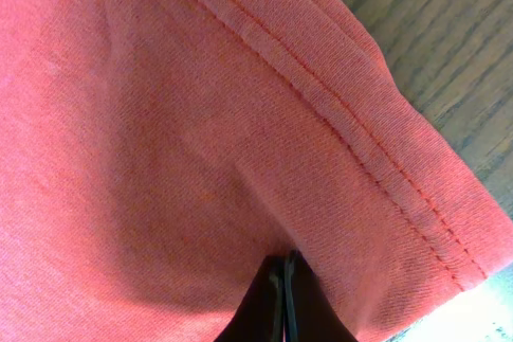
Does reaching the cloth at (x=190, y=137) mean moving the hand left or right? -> Hmm, left.
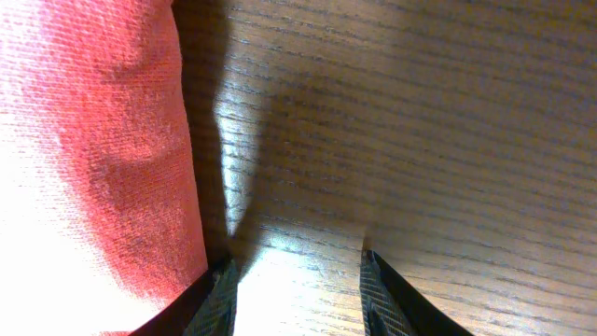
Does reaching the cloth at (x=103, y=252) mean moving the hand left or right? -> Hmm, left.
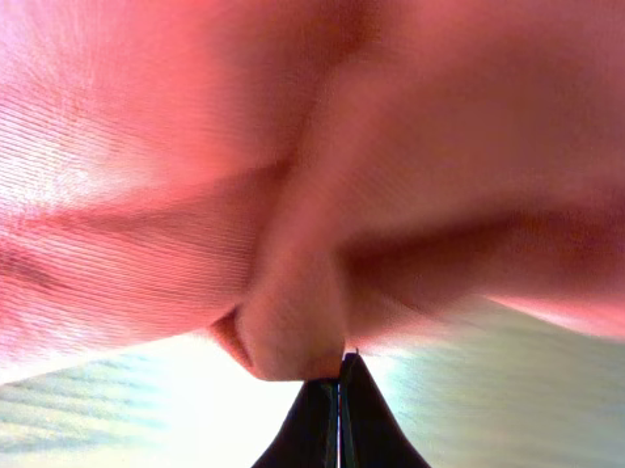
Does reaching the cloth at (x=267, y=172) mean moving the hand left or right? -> Hmm, left.
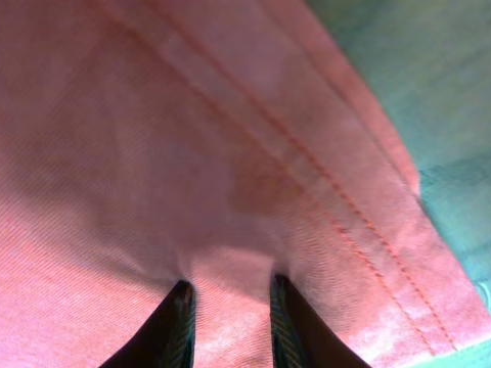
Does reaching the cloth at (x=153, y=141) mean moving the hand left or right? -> Hmm, left.
